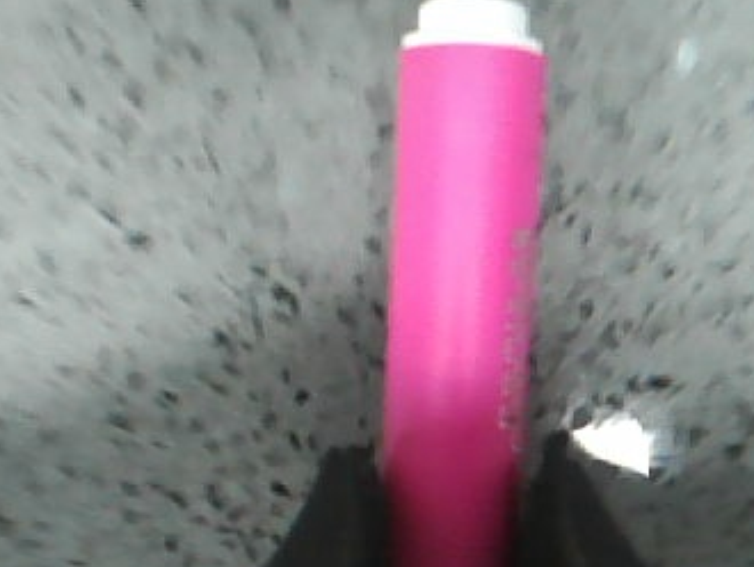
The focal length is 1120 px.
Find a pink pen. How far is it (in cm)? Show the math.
Pixel: (469, 104)
Edge pixels: (384, 400), (523, 406)
Span in pixels = sqrt((523 - 384)^2 + (406 - 400)^2) = 139 px
Physical span ≈ 1.4 cm
Depth = focal length * physical span / span in pixels = 1120 * 1.4 / 139 = 11.3 cm
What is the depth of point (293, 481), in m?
0.135
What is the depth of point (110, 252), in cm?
13.3
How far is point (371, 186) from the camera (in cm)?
13.5
